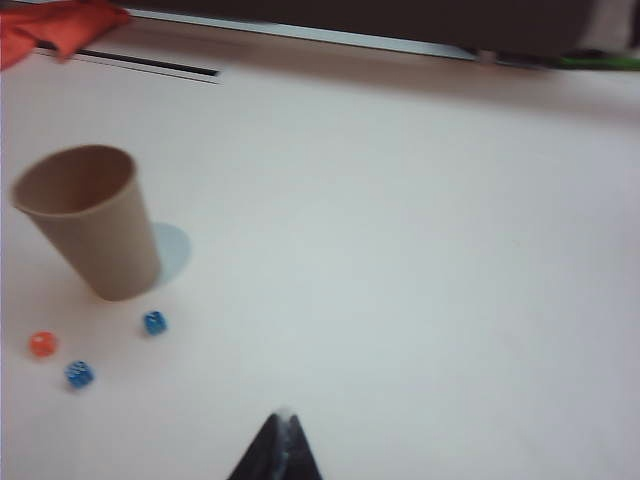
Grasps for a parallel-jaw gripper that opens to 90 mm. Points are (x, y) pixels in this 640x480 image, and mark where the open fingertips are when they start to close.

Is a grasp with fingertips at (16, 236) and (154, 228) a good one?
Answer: Yes

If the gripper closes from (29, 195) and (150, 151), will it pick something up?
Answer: No

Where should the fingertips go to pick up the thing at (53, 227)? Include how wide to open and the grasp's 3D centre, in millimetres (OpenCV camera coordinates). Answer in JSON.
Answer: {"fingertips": [[22, 241], [157, 187]], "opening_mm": 90, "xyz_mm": [-157, -17, 310]}

